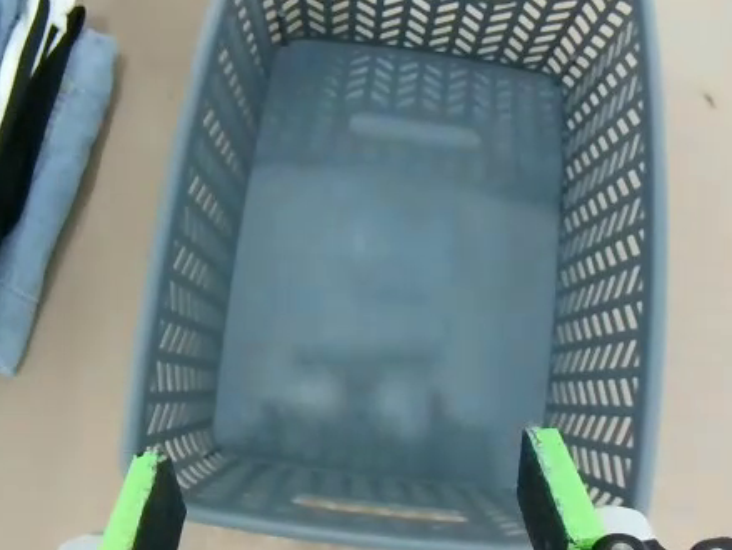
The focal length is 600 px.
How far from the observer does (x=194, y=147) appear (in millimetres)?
264

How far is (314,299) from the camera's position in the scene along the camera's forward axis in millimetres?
364

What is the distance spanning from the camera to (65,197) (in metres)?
0.344

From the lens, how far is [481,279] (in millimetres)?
370

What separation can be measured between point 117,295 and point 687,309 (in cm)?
38.0

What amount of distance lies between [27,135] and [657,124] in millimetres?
338

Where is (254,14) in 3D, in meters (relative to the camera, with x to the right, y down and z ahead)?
(-0.064, -0.151, 0.324)

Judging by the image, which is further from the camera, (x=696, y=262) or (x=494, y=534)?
(x=696, y=262)

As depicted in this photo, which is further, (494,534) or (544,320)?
(544,320)

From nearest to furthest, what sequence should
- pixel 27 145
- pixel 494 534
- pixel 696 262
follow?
1. pixel 494 534
2. pixel 27 145
3. pixel 696 262

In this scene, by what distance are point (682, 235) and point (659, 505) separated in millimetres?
187

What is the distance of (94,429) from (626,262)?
1.059 ft

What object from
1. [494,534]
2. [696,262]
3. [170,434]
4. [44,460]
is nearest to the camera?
[494,534]

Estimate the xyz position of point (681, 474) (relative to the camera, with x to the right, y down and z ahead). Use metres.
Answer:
(0.212, 0.132, 0.354)

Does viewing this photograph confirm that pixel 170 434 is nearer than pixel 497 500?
Yes

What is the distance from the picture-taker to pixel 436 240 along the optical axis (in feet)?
1.226

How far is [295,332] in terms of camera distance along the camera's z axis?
1.179 ft

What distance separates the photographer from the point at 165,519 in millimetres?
116

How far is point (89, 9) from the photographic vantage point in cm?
40.5

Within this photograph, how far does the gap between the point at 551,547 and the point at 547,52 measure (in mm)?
347

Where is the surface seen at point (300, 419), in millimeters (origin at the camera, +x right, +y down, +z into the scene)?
(-39, 85, 350)

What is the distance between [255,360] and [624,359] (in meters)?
0.208

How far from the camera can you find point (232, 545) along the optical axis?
33.7cm
